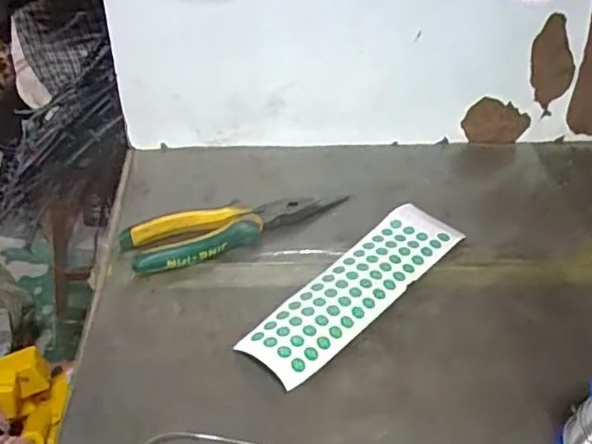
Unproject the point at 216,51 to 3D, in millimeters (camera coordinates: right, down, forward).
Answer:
(-73, -154, 538)

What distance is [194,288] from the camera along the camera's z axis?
18.09 inches

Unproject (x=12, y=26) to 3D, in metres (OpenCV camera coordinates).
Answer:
(-0.502, -0.347, 1.041)

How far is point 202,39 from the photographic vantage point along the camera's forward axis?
52.5 centimetres

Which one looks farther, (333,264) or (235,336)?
(333,264)

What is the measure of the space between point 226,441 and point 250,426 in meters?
0.02

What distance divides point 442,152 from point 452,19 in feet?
0.45

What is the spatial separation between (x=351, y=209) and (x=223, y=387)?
0.21 metres

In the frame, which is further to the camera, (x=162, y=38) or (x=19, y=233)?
(x=19, y=233)

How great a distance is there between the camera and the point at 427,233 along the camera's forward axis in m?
0.51

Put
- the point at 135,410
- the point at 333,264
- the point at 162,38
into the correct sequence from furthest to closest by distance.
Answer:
the point at 162,38 → the point at 333,264 → the point at 135,410

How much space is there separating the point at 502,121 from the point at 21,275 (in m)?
1.31

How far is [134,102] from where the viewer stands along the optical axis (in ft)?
1.86

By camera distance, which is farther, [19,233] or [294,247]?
[19,233]

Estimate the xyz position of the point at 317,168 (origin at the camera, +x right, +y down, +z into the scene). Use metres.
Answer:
(0.020, -0.051, 0.568)

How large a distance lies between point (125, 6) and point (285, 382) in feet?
1.09

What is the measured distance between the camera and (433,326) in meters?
0.44

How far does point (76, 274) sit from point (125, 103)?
2.883ft

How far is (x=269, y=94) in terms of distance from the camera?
0.58 metres

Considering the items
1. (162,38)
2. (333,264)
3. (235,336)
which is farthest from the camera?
(162,38)

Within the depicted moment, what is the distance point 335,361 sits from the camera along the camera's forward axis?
40.6cm

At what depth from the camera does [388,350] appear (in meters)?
0.42

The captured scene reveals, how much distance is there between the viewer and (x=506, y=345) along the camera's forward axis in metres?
0.43
